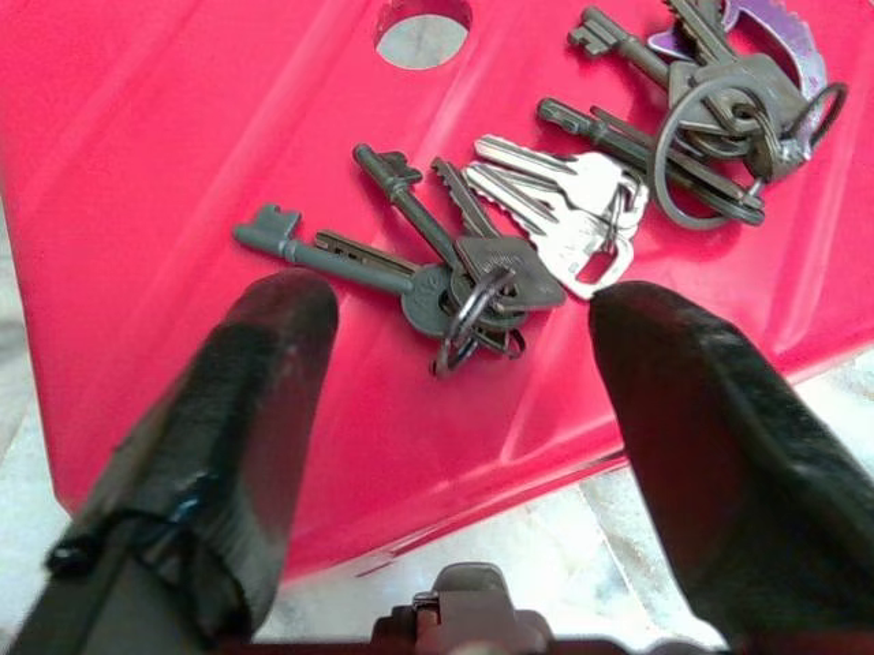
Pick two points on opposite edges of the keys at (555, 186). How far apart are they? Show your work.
True size ≈ 4.3 cm
Edge pixels: (512, 143), (630, 261)
Size in pixels = √((630 - 512)² + (261 - 143)²) = 167 px
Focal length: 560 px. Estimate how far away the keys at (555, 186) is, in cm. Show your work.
Distance = focal length × true size / size in pixels = 560 × 4.3 / 167 = 14.4 cm
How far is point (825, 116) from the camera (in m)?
0.13
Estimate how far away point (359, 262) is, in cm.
13.3
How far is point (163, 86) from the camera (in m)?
0.16
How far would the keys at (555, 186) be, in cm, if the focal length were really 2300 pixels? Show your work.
Distance = focal length × true size / size in pixels = 2300 × 4.3 / 167 = 59.2 cm
